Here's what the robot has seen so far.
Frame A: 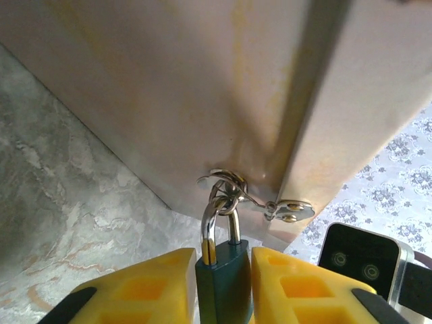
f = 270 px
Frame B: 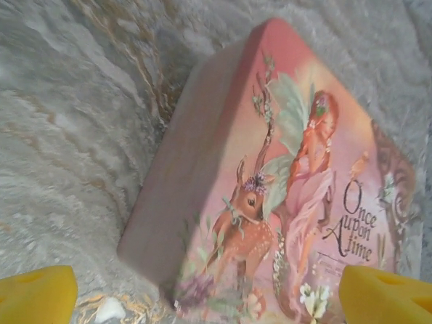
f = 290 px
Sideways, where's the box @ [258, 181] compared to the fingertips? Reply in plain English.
Something like 29 millimetres right.
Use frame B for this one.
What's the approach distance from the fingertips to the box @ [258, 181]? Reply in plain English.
75 millimetres.
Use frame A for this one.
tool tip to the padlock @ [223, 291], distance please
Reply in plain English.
roughly 13 millimetres
